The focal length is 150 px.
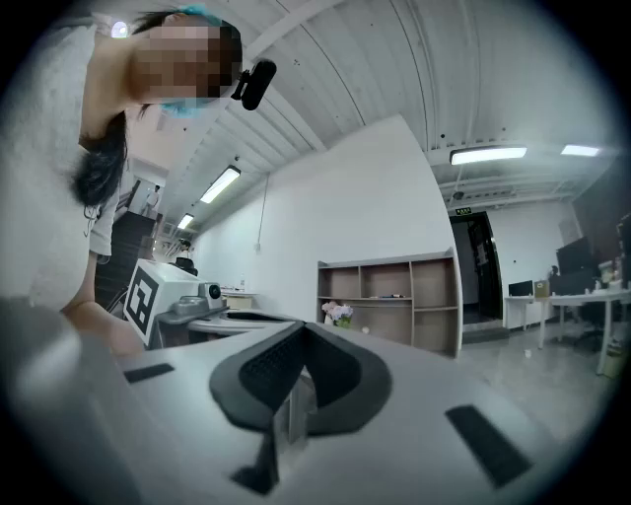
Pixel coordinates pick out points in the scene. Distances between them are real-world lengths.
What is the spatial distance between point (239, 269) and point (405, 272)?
2.040 metres

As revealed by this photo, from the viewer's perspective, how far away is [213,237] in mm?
3000

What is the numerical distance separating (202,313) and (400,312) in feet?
3.405

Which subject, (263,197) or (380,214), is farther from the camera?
(263,197)

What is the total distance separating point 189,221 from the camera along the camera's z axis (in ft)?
9.928

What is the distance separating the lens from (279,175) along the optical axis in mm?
2053

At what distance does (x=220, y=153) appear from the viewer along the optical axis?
1.770m

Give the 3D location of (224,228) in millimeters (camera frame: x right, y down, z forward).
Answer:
(-1773, -474, 2719)

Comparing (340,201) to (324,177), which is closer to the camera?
(340,201)

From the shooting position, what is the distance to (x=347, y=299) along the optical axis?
0.985 m

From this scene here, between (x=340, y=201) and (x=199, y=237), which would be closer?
(x=340, y=201)

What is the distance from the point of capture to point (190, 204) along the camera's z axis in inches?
113.65

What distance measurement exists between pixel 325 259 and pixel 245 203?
1.995 metres

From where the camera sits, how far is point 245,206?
2.395 meters

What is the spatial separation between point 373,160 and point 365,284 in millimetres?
1148

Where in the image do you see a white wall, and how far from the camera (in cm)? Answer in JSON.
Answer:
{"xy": [325, 198], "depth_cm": 143.8}

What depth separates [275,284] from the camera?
154.4cm

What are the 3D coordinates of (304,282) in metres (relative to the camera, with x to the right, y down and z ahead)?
(-0.078, 0.281, 1.342)
